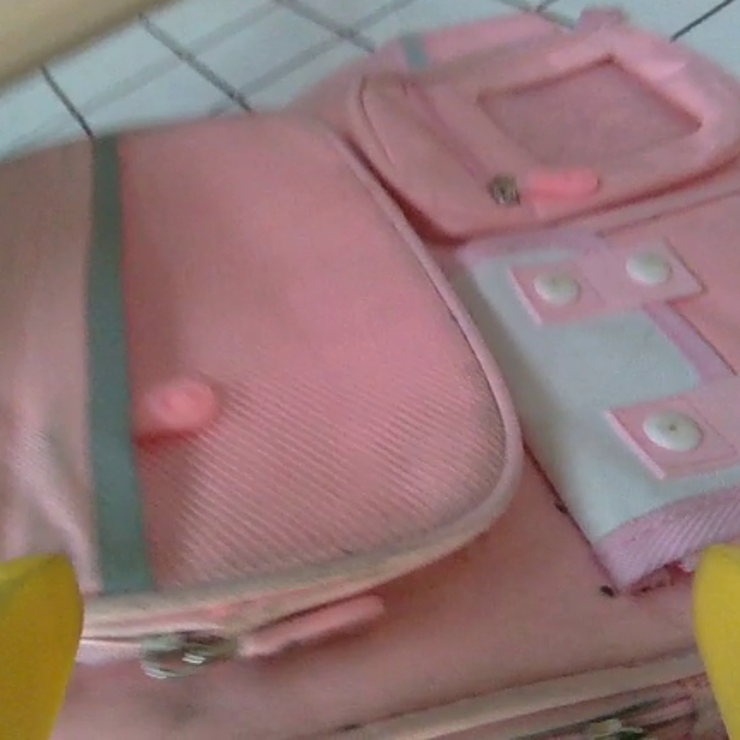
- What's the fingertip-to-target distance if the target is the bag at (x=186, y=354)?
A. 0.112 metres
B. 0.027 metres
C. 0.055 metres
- A
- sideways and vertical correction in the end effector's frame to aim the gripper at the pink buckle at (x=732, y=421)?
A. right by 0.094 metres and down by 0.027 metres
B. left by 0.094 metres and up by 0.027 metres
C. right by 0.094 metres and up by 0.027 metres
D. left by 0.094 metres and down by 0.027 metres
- A
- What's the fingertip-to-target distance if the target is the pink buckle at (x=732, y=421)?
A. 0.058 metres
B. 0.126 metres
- B
